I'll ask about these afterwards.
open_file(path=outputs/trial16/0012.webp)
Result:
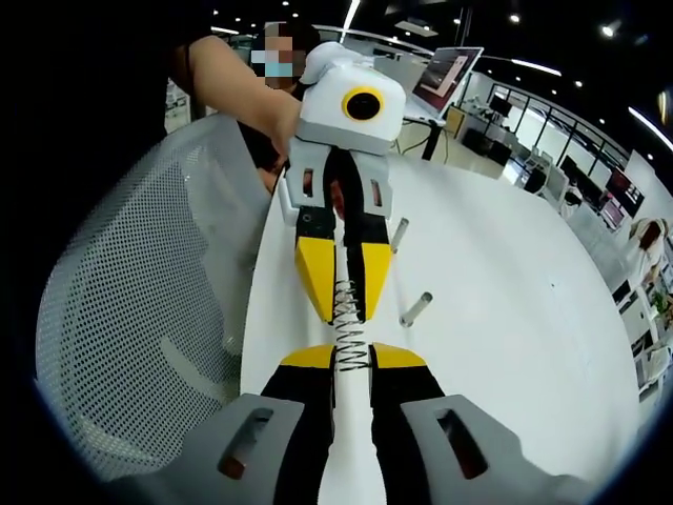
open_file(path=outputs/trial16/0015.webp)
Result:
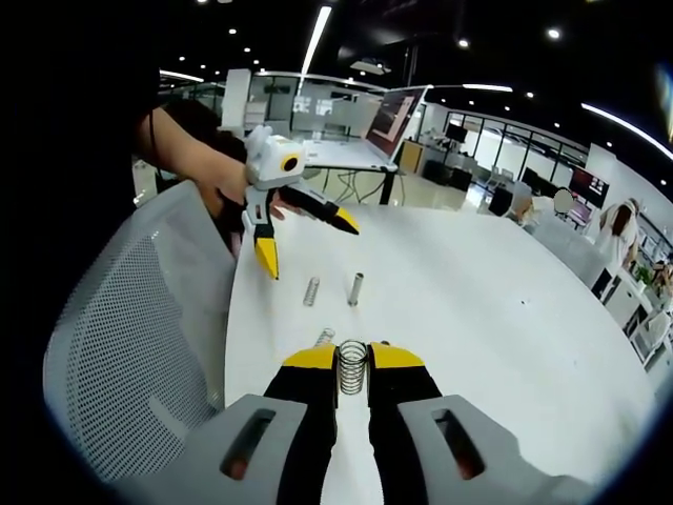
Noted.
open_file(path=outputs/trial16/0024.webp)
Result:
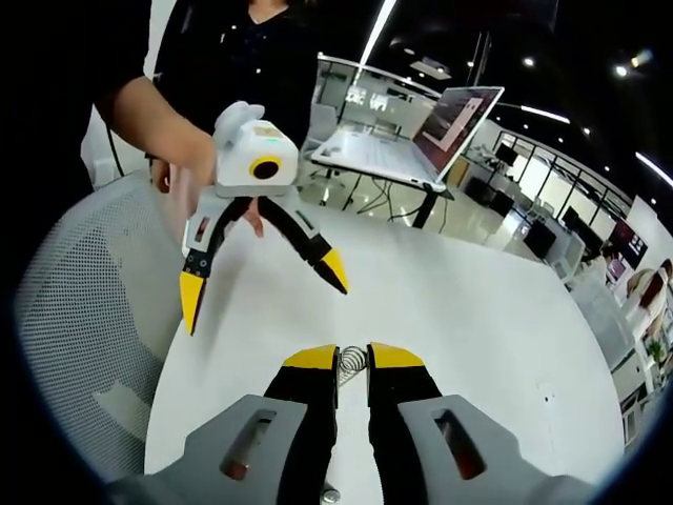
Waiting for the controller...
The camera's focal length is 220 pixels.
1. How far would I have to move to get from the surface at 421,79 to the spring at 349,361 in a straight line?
Roughly 579.2 cm.
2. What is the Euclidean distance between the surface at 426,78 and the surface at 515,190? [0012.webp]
Roughly 57.2 cm.
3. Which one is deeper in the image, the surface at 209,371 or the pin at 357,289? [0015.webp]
The pin at 357,289.
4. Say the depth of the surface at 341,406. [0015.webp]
Roughly 20.3 cm.
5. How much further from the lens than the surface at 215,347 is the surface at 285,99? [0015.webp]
Roughly 406.7 cm.
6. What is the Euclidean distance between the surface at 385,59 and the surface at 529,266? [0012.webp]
Roughly 528.3 cm.
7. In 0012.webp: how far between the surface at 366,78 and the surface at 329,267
Roughly 12.2 cm.
